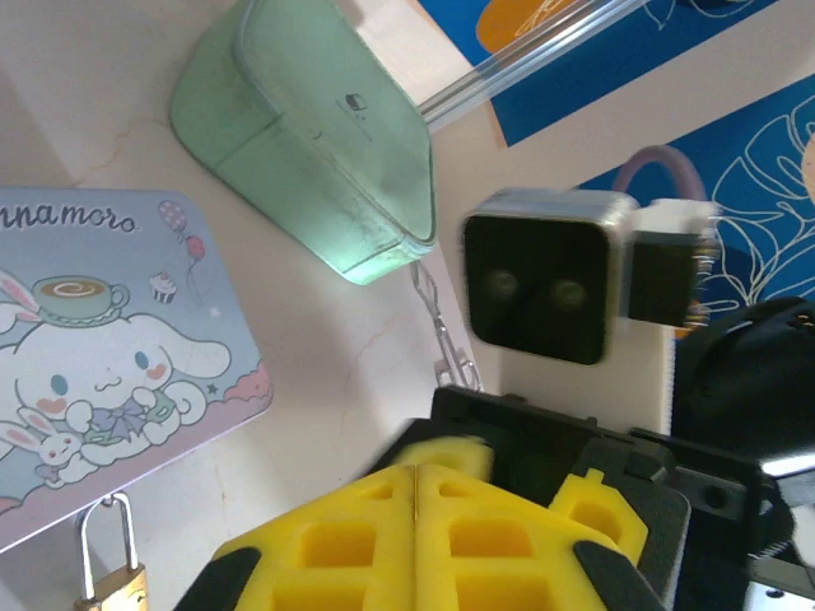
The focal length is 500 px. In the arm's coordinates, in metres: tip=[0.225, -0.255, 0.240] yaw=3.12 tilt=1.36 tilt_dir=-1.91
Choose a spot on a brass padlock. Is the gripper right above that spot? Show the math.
Brass padlock: pixel (122, 591)
Going straight down, the gripper lands at: (22, 595)
Gap right in the image ≈ 0.057 m
Gap up in the image ≈ 0.016 m
Image right, in the arm's axes = (cos(yaw), sin(yaw)) = (cos(3.12), sin(3.12)) = (-1.000, 0.022)
Image up, in the arm's axes = (-sin(yaw), cos(yaw)) = (-0.022, -1.000)
Move = gap right × image right + gap up × image up = 0.057 × (-1.000, 0.022) + 0.016 × (-0.022, -1.000) = (-0.057, -0.015) m
Goal = tip + move = (0.225, -0.255) + (-0.057, -0.015) = (0.168, -0.270) m
Distance to move = √((-0.057)² + (-0.015)²) = 0.059 m
Lined up (within 0.02 m)? 0.059 ≥ 0.02, so no
